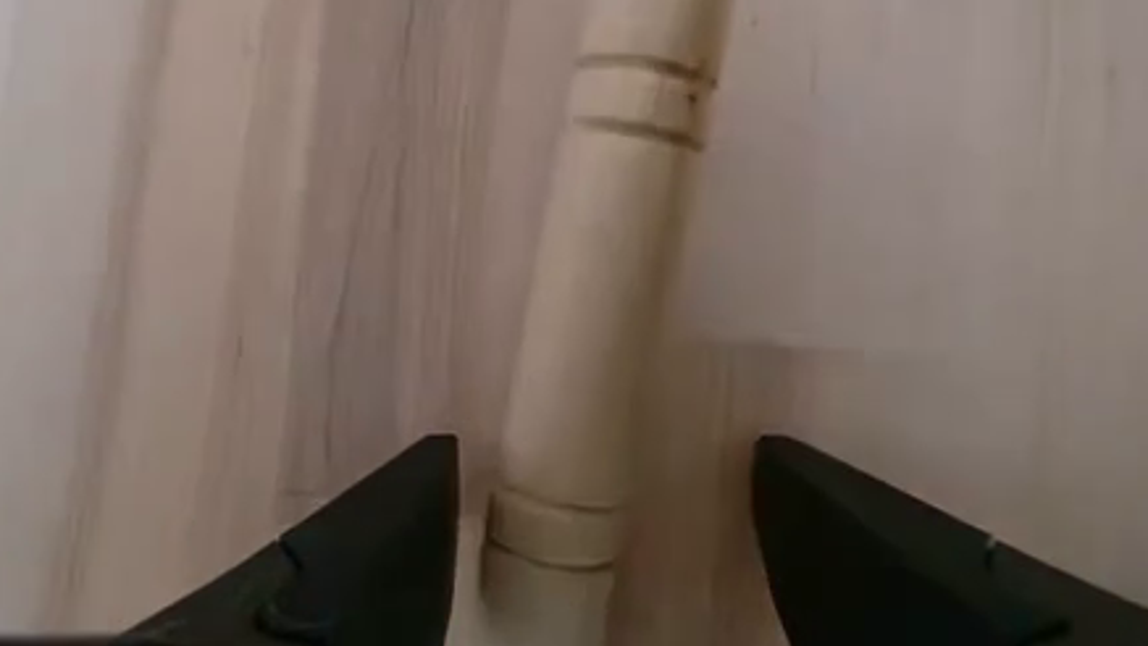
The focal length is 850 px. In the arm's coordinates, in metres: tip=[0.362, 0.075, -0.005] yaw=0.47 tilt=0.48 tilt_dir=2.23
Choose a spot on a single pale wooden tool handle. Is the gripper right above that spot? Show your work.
Single pale wooden tool handle: at (602, 303)
Where the gripper would land: (613, 481)
Offset right in the image ≈ -0.001 m
Offset up in the image ≈ 0.021 m
Image right, in the arm's axes = (cos(yaw), sin(yaw)) = (cos(0.47), sin(0.47)) = (0.892, 0.453)
Image up, in the arm's axes = (-sin(yaw), cos(yaw)) = (-0.453, 0.892)
Move = offset right × image right + offset up × image up = -0.001 × (0.892, 0.453) + 0.021 × (-0.453, 0.892) = (-0.010, 0.018) m
Goal = tip + move = (0.362, 0.075) + (-0.010, 0.018) = (0.352, 0.093) m
Distance to move = √((-0.010)² + 0.018²) = 0.021 m
Lined up (within 0.02 m)? 0.021 ≥ 0.02, so no
